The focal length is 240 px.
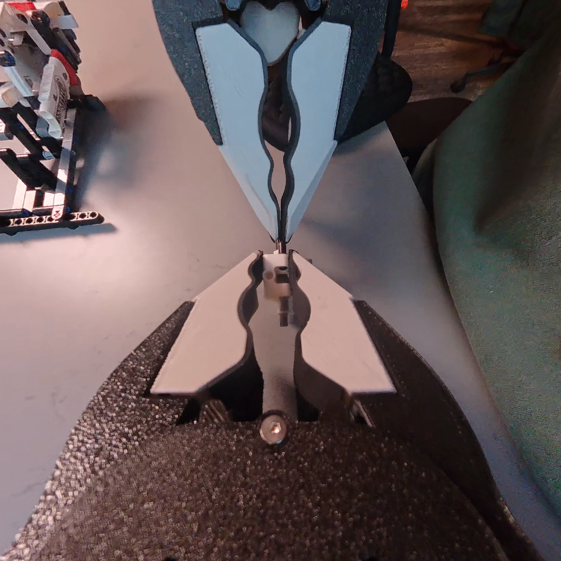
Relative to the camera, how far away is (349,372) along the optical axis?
69 millimetres

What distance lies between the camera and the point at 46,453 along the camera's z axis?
5.33 inches

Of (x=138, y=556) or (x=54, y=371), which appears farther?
(x=54, y=371)

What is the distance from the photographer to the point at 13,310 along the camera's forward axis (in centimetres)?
16.9

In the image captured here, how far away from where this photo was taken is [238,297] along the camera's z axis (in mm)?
97

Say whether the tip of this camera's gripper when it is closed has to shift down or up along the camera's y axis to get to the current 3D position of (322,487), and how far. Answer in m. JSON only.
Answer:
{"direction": "down", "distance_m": 0.053}

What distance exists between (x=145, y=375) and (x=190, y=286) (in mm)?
116

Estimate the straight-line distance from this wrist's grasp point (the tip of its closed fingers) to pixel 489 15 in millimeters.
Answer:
1761

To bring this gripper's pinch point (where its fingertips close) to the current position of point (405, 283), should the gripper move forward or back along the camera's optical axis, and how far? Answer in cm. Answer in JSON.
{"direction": "forward", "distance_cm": 2.7}

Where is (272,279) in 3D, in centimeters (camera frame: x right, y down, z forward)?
(-0.5, -0.1, 13.0)

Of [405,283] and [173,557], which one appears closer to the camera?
[173,557]

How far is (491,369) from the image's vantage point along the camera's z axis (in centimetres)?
13.6

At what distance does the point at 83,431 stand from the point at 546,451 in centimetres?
20.0

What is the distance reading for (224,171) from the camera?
8.81 inches

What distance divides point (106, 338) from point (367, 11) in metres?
0.224

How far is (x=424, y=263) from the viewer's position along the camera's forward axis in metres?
0.186

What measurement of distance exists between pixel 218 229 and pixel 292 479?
0.182 meters

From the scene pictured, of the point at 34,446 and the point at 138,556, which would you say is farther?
the point at 34,446

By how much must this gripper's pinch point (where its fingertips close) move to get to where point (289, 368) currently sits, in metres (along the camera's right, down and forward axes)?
(0.006, 0.073, 0.002)

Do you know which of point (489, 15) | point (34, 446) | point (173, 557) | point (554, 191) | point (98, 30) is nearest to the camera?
point (173, 557)

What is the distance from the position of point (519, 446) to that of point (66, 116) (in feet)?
1.384

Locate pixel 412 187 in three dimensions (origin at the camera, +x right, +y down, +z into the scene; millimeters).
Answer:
(121, -86, 216)

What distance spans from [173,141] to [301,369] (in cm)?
26.2

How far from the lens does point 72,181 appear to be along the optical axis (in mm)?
208

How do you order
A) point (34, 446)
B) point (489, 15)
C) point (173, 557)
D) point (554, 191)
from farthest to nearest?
point (489, 15), point (34, 446), point (554, 191), point (173, 557)

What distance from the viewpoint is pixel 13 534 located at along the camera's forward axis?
121 millimetres

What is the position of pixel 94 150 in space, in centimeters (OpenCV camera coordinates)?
(-18.4, -12.8, 23.2)
